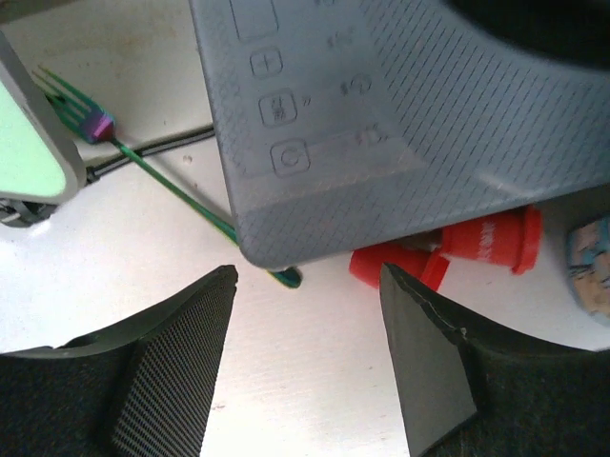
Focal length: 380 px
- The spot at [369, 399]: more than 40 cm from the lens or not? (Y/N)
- N
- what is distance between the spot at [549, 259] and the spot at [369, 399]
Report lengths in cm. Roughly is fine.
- 12 cm
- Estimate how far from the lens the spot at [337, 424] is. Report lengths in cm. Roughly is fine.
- 19 cm
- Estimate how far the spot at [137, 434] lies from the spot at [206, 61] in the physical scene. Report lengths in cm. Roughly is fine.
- 17 cm
